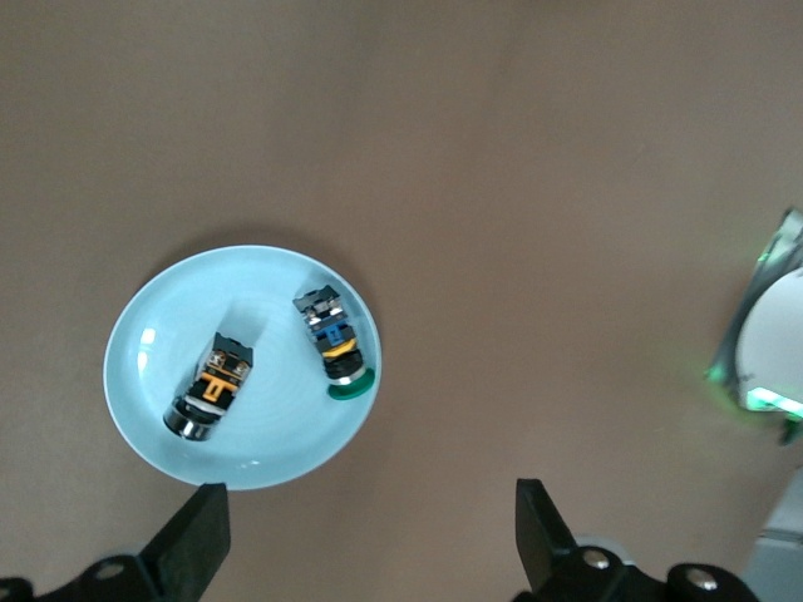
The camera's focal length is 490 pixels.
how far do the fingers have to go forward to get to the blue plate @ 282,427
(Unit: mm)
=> 210
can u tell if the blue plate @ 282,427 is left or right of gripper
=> left
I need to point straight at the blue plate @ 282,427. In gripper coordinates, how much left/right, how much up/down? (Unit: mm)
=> left by 85 and down by 50
